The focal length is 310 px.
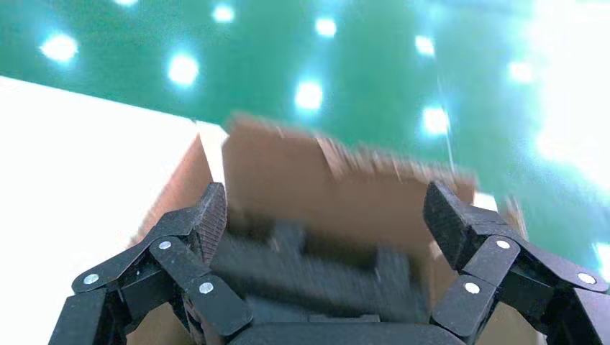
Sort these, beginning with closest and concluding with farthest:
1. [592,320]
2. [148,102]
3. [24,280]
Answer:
1. [592,320]
2. [24,280]
3. [148,102]

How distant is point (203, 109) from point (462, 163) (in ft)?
1.392

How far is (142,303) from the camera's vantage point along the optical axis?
93 mm

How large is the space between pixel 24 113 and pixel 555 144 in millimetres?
860

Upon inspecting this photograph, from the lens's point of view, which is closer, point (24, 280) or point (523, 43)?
point (24, 280)

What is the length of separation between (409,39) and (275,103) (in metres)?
0.335

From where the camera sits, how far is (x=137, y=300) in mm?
92

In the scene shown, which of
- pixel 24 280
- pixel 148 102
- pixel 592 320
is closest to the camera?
pixel 592 320

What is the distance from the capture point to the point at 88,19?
0.579m

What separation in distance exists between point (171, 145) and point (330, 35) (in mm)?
379

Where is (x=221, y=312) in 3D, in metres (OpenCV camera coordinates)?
(-0.020, 0.032, 0.073)

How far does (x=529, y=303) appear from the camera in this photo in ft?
0.305

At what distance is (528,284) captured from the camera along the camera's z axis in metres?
0.092

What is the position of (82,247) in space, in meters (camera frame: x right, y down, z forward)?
(-0.273, 0.087, 0.377)

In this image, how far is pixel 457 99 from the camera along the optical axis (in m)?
0.573

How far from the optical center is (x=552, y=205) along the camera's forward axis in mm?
479

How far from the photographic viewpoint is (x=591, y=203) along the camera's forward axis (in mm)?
490

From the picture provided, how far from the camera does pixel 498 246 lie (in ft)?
0.314

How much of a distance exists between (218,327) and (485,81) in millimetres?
686

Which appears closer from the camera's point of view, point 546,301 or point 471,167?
point 546,301

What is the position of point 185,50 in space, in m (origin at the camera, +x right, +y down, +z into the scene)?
(-0.219, -0.227, 0.565)

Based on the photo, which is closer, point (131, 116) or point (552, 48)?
point (131, 116)

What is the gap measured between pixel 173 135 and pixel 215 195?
38.1cm
